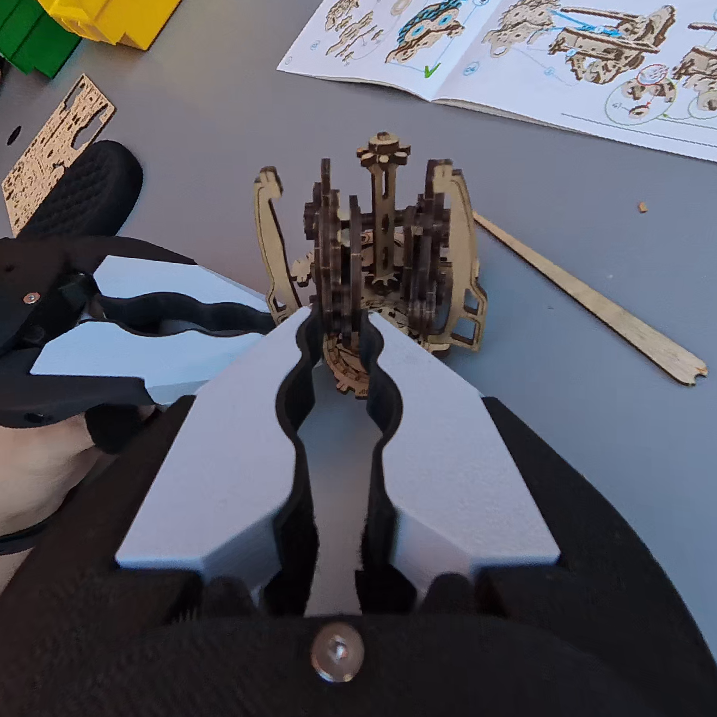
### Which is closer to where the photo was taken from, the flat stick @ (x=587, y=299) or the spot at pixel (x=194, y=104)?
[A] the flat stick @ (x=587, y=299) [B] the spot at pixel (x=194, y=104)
[A]

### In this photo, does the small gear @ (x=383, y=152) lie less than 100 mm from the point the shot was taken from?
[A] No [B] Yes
[A]

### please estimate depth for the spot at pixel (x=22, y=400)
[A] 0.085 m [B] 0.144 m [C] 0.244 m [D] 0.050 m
[B]

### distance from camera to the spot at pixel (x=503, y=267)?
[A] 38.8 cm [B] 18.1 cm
[B]

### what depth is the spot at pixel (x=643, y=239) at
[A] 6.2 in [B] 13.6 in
[A]

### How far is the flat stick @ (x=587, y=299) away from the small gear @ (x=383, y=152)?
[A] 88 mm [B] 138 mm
[A]

